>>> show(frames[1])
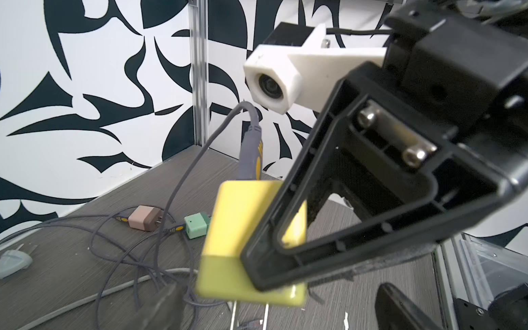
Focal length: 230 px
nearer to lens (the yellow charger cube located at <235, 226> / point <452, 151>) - Point <452, 151>
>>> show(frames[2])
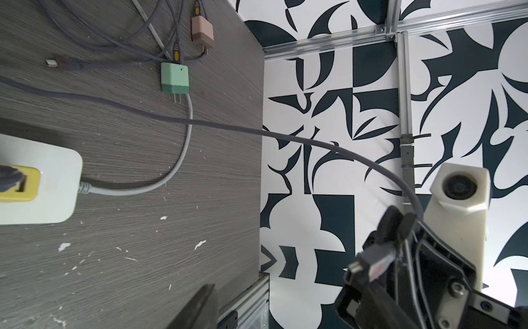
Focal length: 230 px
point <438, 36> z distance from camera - 25 inches
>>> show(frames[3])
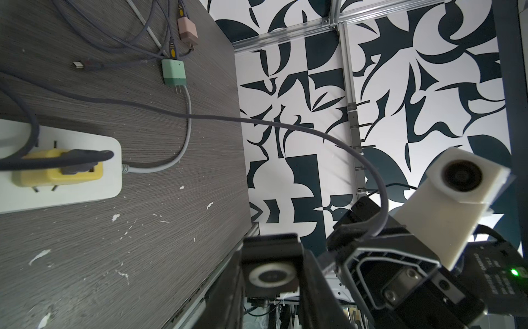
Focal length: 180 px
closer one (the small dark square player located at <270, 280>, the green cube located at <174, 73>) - The small dark square player
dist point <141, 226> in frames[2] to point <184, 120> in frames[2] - 7 inches
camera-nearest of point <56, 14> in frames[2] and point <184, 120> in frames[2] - Point <56, 14> in frames[2]
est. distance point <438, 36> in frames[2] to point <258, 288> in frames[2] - 35 inches
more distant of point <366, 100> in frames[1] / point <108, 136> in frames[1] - Point <108, 136> in frames[1]
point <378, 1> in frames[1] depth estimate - 17 inches
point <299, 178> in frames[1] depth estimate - 4 inches
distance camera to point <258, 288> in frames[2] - 29 inches
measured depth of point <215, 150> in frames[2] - 22 inches
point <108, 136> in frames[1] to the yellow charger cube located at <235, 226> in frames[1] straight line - 23 inches
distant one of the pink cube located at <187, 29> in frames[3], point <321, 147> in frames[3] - Point <321, 147> in frames[3]
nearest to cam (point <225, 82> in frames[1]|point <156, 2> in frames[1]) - Point <156, 2> in frames[1]
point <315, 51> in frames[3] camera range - 30 inches
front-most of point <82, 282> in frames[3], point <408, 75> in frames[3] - Point <82, 282> in frames[3]
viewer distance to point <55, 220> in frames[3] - 8 inches
